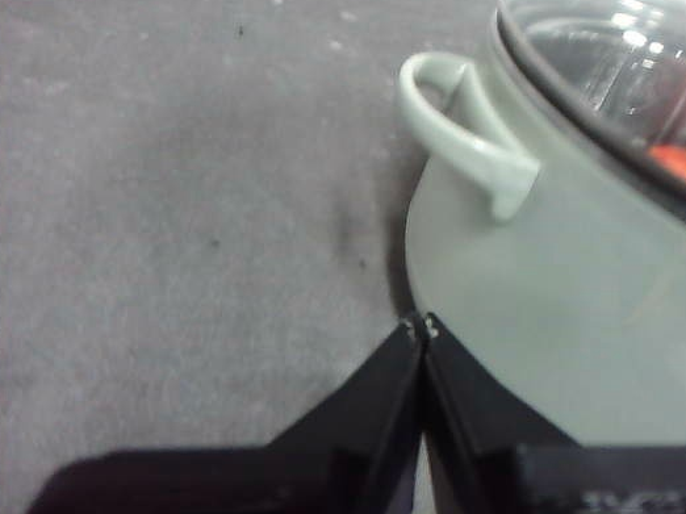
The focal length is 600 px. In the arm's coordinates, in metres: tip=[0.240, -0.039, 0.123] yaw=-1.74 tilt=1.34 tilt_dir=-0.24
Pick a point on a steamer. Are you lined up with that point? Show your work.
Steamer: pixel (607, 291)
Where the gripper would land if lowered vertically: below the picture
Error right in the picture ≈ 0.064 m
Error up in the picture ≈ 0.046 m
Picture right, in the arm's axes = (cos(yaw), sin(yaw)) = (cos(-1.74), sin(-1.74)) = (-0.168, -0.986)
Picture up, in the arm's axes = (-sin(yaw), cos(yaw)) = (0.986, -0.168)
Move = error right × picture right + error up × picture up = 0.064 × (-0.168, -0.986) + 0.046 × (0.986, -0.168) = (0.035, -0.071) m
Target = tip + move = (0.240, -0.039) + (0.035, -0.071) = (0.275, -0.110) m
Distance to move = √(0.035² + (-0.071)²) = 0.079 m
Lined up (within 0.02 m)? 0.079 ≥ 0.02, so no
